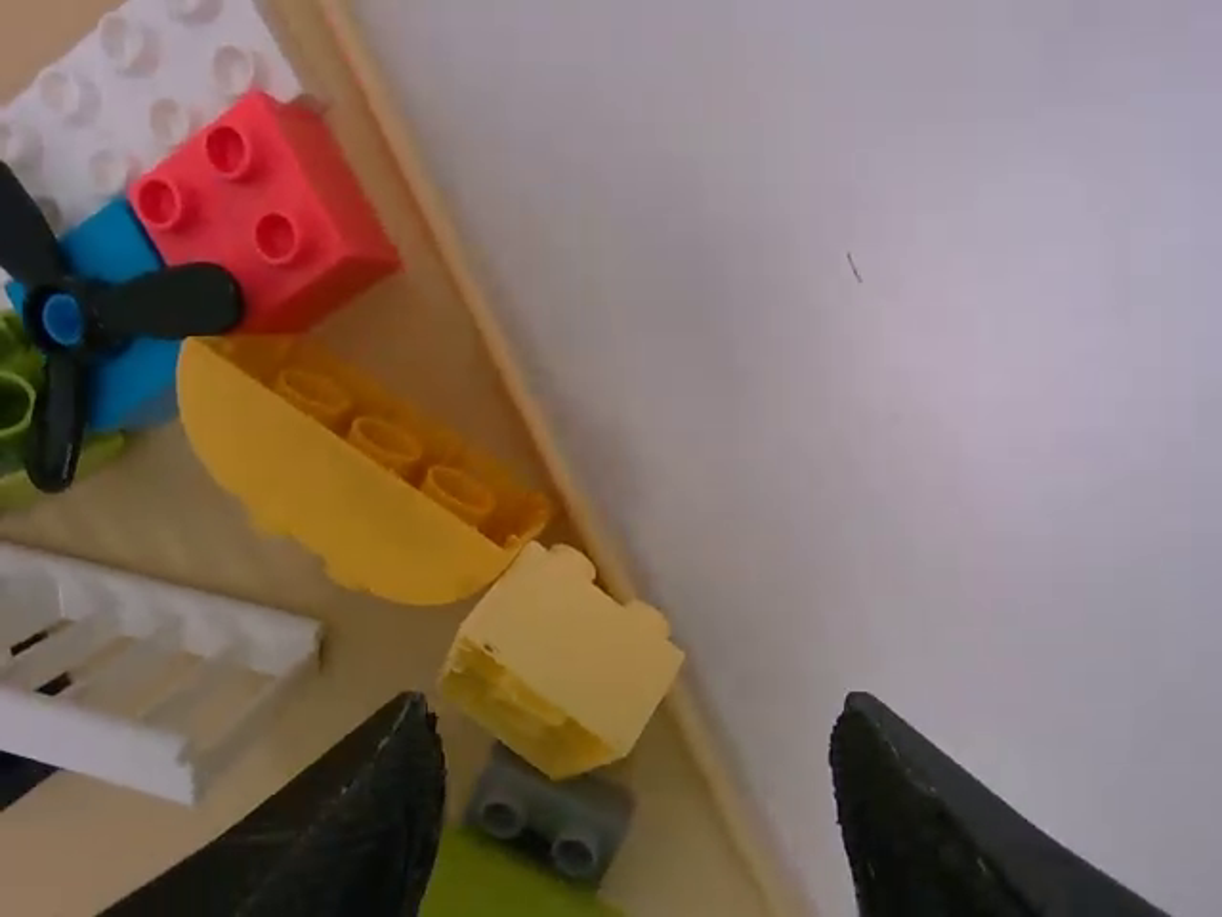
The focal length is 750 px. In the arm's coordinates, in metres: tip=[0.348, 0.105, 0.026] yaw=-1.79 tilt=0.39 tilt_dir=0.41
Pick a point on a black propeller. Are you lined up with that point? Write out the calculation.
Black propeller: at (144, 308)
Where the gripper would land: (672, 651)
Gap right in the image: about -0.091 m
Gap up in the image: about 0.058 m
Image right, in the arm's axes = (cos(yaw), sin(yaw)) = (cos(-1.79), sin(-1.79)) = (-0.217, -0.976)
Image up, in the arm's axes = (-sin(yaw), cos(yaw)) = (0.976, -0.217)
Move = gap right * image right + gap up * image up = -0.091 * (-0.217, -0.976) + 0.058 * (0.976, -0.217) = (0.076, 0.076) m
New position = tip + move = (0.348, 0.105) + (0.076, 0.076) = (0.424, 0.181) m
Distance to move = sqrt(0.076^2 + 0.076^2) = 0.107 m
Lined up (within 0.02 m)? 0.107 >= 0.02, so no
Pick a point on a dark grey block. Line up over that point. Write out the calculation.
Dark grey block: at (548, 812)
Where the gripper would land: (672, 651)
Gap right in the image: about -0.026 m
Gap up in the image: about -0.038 m
Image right, in the arm's axes = (cos(yaw), sin(yaw)) = (cos(-1.79), sin(-1.79)) = (-0.217, -0.976)
Image up, in the arm's axes = (-sin(yaw), cos(yaw)) = (0.976, -0.217)
Move = gap right * image right + gap up * image up = -0.026 * (-0.217, -0.976) + (-0.038) * (0.976, -0.217) = (-0.031, 0.034) m
New position = tip + move = (0.348, 0.105) + (-0.031, 0.034) = (0.317, 0.139) m
Distance to move = sqrt((-0.031)^2 + 0.034^2) = 0.046 m
Lined up to begin with (within 0.02 m)? 0.046 >= 0.02, so no
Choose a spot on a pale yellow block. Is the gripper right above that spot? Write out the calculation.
Pale yellow block: at (569, 660)
Where the gripper would land: (672, 651)
Gap right in the image: about -0.016 m
Gap up in the image: about 0.001 m
Image right, in the arm's axes = (cos(yaw), sin(yaw)) = (cos(-1.79), sin(-1.79)) = (-0.217, -0.976)
Image up, in the arm's axes = (-sin(yaw), cos(yaw)) = (0.976, -0.217)
Move = gap right * image right + gap up * image up = -0.016 * (-0.217, -0.976) + 0.001 * (0.976, -0.217) = (0.004, 0.015) m
New position = tip + move = (0.348, 0.105) + (0.004, 0.015) = (0.352, 0.120) m
Distance to move = sqrt(0.004^2 + 0.015^2) = 0.016 m
Lined up (within 0.02 m)? 0.016 < 0.02, so yes
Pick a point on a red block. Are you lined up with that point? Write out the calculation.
Red block: at (270, 213)
Where the gripper would land: (672, 651)
Gap right in the image: about -0.067 m
Gap up in the image: about 0.072 m
Image right, in the arm's axes = (cos(yaw), sin(yaw)) = (cos(-1.79), sin(-1.79)) = (-0.217, -0.976)
Image up, in the arm's axes = (-sin(yaw), cos(yaw)) = (0.976, -0.217)
Move = gap right * image right + gap up * image up = -0.067 * (-0.217, -0.976) + 0.072 * (0.976, -0.217) = (0.085, 0.050) m
New position = tip + move = (0.348, 0.105) + (0.085, 0.050) = (0.433, 0.155) m
Distance to move = sqrt(0.085^2 + 0.050^2) = 0.099 m
Lined up (within 0.02 m)? 0.099 >= 0.02, so no
